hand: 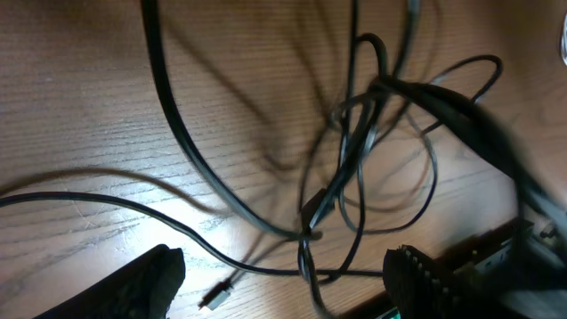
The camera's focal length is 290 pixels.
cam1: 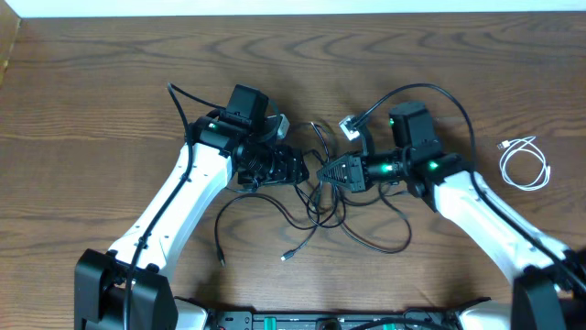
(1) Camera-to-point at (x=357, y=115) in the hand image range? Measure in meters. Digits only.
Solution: 0.255
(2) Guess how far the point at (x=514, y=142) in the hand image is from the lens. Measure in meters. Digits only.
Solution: 0.407
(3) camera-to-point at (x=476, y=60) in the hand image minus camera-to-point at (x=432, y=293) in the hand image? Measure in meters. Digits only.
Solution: 0.232
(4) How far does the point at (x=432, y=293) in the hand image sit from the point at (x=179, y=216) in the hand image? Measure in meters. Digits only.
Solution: 0.176
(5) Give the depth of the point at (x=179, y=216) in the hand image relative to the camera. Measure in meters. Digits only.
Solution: 0.209
